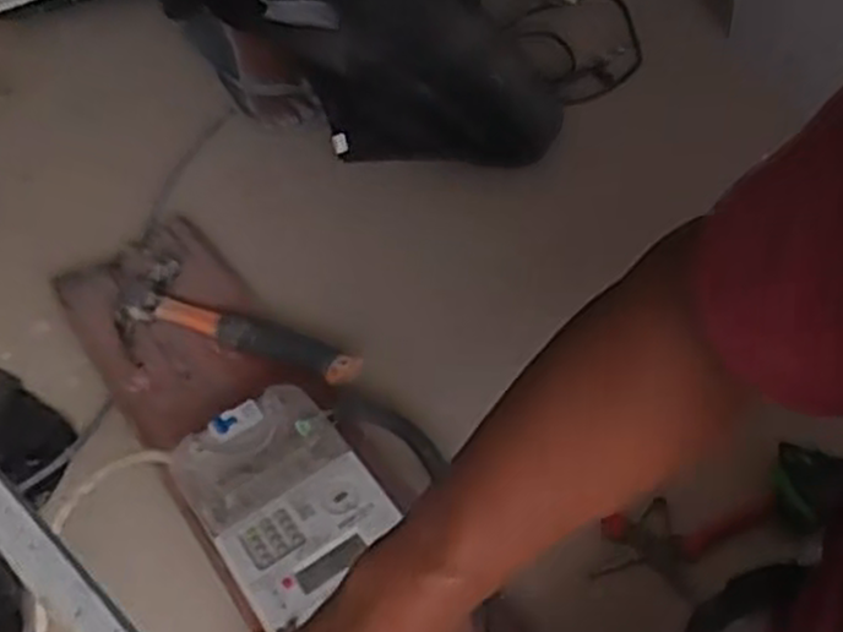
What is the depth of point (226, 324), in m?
0.99
